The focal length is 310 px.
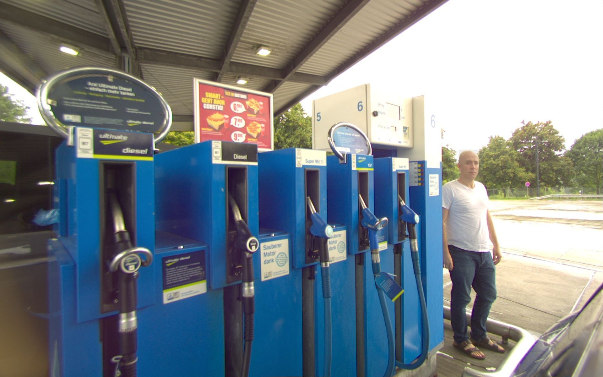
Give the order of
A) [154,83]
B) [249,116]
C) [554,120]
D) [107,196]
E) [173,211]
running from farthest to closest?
[554,120], [173,211], [249,116], [107,196], [154,83]

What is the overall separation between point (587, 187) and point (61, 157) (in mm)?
65841

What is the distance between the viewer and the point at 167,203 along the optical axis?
7.68 feet

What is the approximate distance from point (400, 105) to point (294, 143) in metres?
0.89

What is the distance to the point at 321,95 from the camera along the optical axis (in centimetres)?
222

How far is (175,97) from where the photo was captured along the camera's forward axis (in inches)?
40.7

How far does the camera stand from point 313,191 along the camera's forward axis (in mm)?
1858

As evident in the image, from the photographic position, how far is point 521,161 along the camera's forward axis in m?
47.6

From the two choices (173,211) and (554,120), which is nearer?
(173,211)

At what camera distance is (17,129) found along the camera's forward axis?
73.4 inches

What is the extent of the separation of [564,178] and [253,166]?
62.5m

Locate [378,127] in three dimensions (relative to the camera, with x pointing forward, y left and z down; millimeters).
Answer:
(1783, -463, -318)

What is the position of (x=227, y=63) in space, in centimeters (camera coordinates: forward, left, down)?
(148, 33, -55)

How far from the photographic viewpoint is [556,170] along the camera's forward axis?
161 ft

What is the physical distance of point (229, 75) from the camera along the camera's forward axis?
153 cm

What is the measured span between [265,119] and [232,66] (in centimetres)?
32

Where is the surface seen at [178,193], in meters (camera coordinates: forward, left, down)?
(2.15, 0.82, 0.06)

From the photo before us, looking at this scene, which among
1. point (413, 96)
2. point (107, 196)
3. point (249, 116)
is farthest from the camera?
point (413, 96)

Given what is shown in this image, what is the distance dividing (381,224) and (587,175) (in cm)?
5511

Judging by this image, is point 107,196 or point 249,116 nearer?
point 107,196

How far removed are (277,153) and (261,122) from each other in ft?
0.60

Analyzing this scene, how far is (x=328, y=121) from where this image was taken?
2.16 m

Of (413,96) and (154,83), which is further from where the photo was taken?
(413,96)
